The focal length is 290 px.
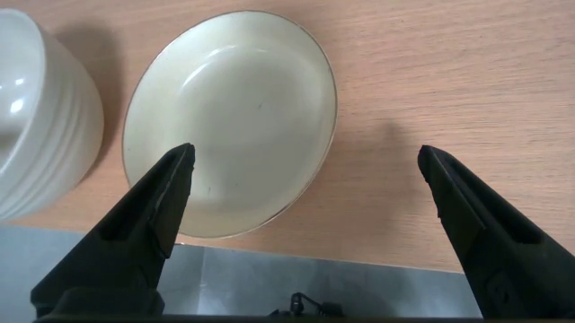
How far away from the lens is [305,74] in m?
0.204

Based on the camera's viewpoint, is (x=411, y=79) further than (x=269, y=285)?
No

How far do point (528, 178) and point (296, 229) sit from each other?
0.126 m

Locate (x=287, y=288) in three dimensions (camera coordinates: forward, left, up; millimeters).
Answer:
(927, -1, -404)

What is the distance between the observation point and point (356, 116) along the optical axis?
0.625ft

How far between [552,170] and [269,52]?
0.600 feet

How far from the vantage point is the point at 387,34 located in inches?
7.99

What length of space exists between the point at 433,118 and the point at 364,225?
2.98 inches

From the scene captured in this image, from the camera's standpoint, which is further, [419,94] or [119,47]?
[119,47]

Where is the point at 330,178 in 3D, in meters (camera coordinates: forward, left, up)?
(0.182, -0.027, -0.012)

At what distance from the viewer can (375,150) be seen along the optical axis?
18.0 cm

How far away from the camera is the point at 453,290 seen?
2.580 ft

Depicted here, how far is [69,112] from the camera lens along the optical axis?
0.192 m

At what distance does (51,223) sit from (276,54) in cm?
22.8

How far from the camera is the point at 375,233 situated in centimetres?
16.5

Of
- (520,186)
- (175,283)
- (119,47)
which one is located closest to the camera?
(520,186)

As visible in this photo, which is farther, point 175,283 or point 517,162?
point 175,283

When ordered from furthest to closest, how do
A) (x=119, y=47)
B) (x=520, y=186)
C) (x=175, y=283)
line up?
(x=175, y=283), (x=119, y=47), (x=520, y=186)

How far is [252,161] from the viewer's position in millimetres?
203

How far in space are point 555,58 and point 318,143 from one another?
5.52 inches

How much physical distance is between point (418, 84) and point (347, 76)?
4.5cm

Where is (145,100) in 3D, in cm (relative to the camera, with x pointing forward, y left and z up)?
(21.8, 10.4, 4.4)

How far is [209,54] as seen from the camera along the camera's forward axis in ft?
0.746
